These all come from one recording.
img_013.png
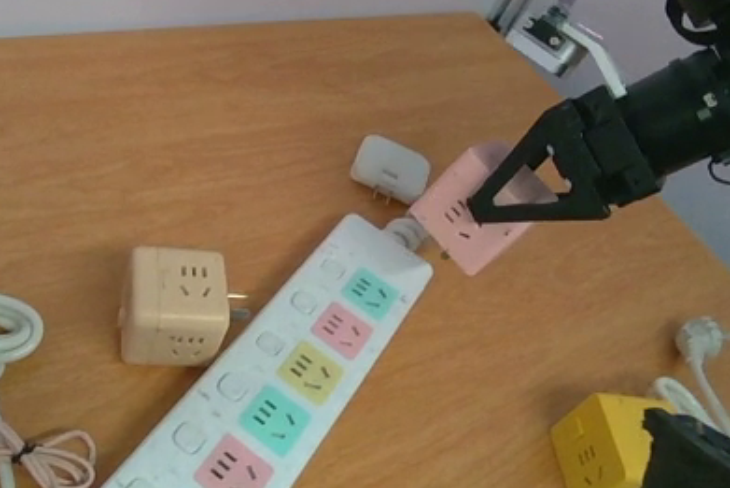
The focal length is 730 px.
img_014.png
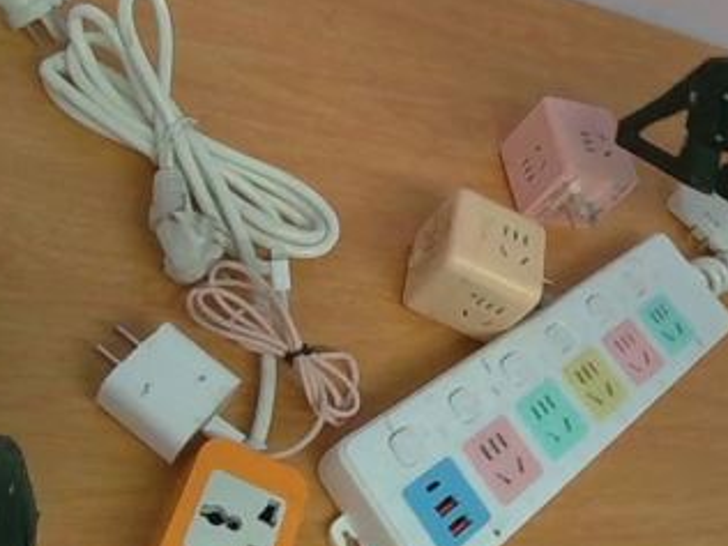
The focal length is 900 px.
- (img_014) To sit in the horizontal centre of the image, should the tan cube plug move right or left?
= left
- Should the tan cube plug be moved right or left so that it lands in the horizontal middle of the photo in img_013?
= right
